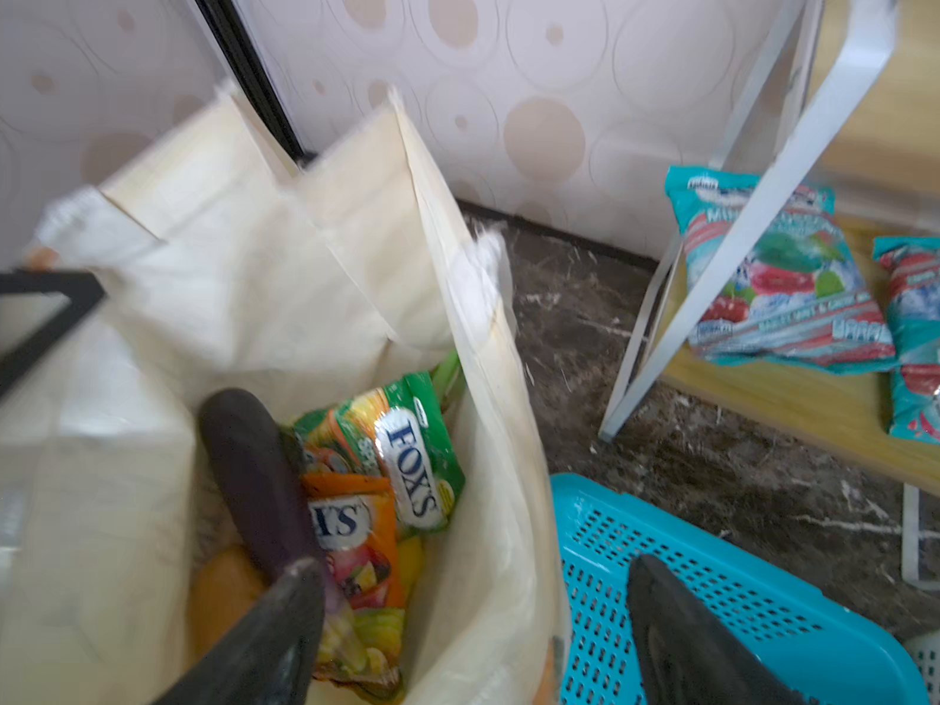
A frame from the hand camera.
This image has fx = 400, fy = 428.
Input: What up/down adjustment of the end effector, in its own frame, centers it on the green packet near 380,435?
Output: Down: 97mm
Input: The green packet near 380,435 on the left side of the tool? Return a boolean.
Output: True
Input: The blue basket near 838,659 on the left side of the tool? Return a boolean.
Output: False
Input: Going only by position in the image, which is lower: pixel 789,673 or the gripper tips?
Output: Pixel 789,673
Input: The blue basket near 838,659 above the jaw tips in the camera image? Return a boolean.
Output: False
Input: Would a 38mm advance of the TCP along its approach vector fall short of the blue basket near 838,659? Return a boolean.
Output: True
